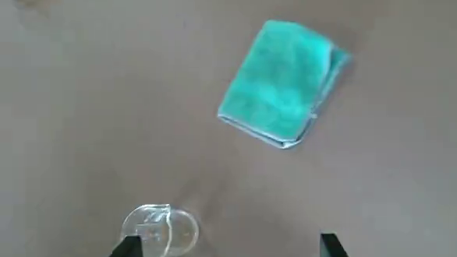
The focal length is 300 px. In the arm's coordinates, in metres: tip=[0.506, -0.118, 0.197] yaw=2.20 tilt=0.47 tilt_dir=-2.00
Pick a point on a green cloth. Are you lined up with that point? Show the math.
Green cloth: pixel (290, 70)
Spot straight below the gripper: (286, 228)
Error right in the image ≈ 0.015 m
Error up in the image ≈ 0.185 m
Image right, in the arm's axes = (cos(yaw), sin(yaw)) = (cos(2.20), sin(2.20)) = (-0.589, 0.808)
Image up, in the arm's axes = (-sin(yaw), cos(yaw)) = (-0.808, -0.589)
Move = error right · image right + error up · image up = 0.015 · (-0.589, 0.808) + 0.185 · (-0.808, -0.589) = (-0.158, -0.097) m
Target = tip + move = (0.506, -0.118) + (-0.158, -0.097) = (0.348, -0.215) m
Length of the move = √((-0.158)² + (-0.097)²) = 0.185 m
Lined up (within 0.02 m)? 0.185 ≥ 0.02, so no
